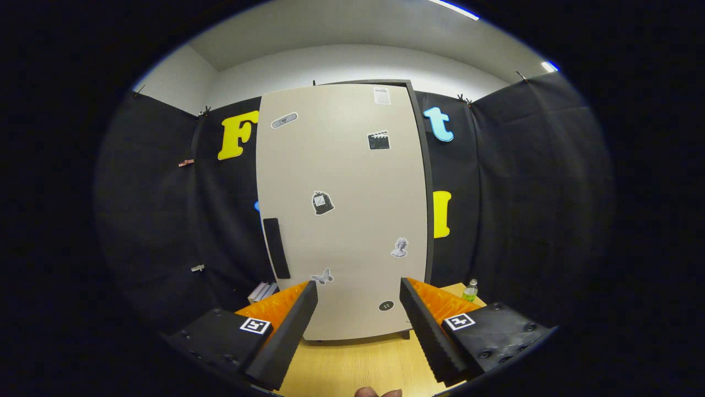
1. What is the direct line distance between the dark vertical handle at <276, 247> and point <392, 196>, in inches?
Approx. 10.0 in.
2. Is the green cap at <470, 290> nearer the camera than the shoe cabinet at <344, 212>, or is it the reverse?
The shoe cabinet.
3. How far off is the shoe cabinet at <344, 212> from the green cap at <470, 290>, in inches?
Approx. 28.1 in.
4. Depth reading at the dark vertical handle at <276, 247>, in inches?
Approx. 12.3 in.
5. Where along the depth axis is point <392, 196>, counting from the camera, in inches?
Approx. 13.8 in.
